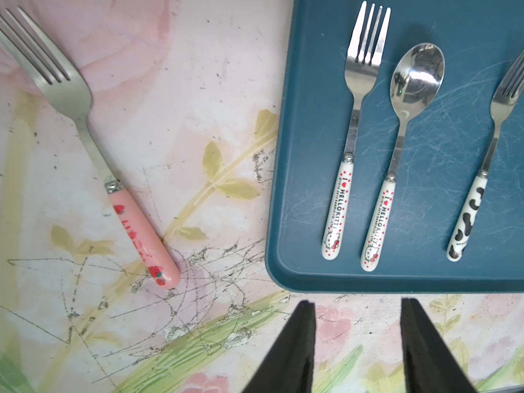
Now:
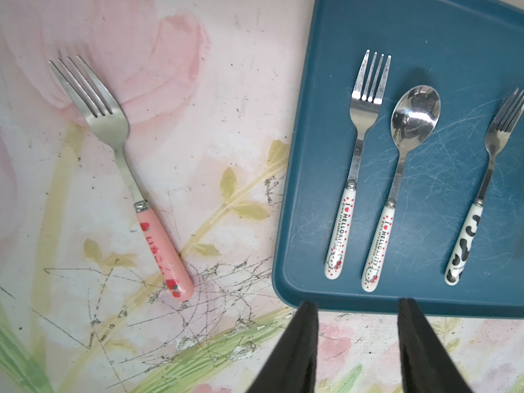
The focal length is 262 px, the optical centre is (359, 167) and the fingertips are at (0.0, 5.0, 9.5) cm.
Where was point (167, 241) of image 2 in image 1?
[147, 225]
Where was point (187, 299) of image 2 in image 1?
[173, 287]
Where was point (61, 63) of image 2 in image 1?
[0, 17]
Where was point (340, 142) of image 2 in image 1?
[335, 110]
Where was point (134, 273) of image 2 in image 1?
[112, 261]
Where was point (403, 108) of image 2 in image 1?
[405, 67]
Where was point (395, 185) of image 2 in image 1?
[396, 157]
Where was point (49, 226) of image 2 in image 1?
[8, 212]
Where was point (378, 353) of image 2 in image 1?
[378, 332]
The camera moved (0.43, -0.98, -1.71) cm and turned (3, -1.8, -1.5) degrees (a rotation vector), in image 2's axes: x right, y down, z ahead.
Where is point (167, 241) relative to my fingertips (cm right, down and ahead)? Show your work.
Same point in image 1: (147, 225)
Lens distortion: small
With the camera's turn undone = (147, 225) rotated by (-3, 1.8, 1.5) degrees = (156, 233)
Disparity in x = 156 - 167 = -11 px
Pixels from centre = 156 - 359 = -203 px
Depth = (focal length × move right - pixels from centre × move ahead) / disparity = (262 × 0.43 - (-203) × (-1.71)) / (-11) = (112.66 - 347.13) / (-11) = -234.47 / (-11) = 21.3 cm
Right of the camera ≈ -15.6 cm
Down from the camera ≈ 5.7 cm
From the fingertips = (right, down, depth) - fingertips = (-15.6, 5.7, 21.3) - (0.0, 5.0, 9.5) = (-15.6, 0.7, 11.8) cm
Between the fingers? no
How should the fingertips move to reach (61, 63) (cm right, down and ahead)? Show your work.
Same point in image 1: (0, 17)
Lens distortion: small
With the camera's turn undone = (0, 17) rotated by (-3, 1.8, 1.5) degrees = (36, 32)
Disparity in y = 32 - 63 = -31 px
Pixels from centre = 32 - 167 = -135 px
Depth = (focal length × move down - pixels from centre × move ahead) / disparity = (262 × (-0.98) - (-135) × (-1.71)) / (-31) = (-256.76 - 230.85) / (-31) = -487.61 / (-31) = 15.7 cm
Right of the camera ≈ -17.9 cm
Down from the camera ≈ -5.9 cm
From the fingertips = (right, down, depth) - fingertips = (-17.9, -5.9, 15.7) - (0.0, 5.0, 9.5) = (-17.9, -10.9, 6.2) cm
Between the fingers? no
